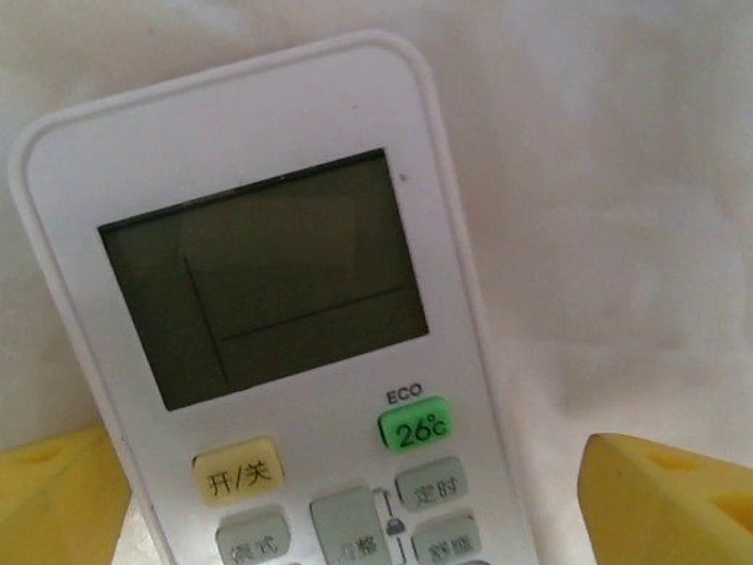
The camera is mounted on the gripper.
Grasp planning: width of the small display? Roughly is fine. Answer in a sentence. For the small display, the width is 1 inch.
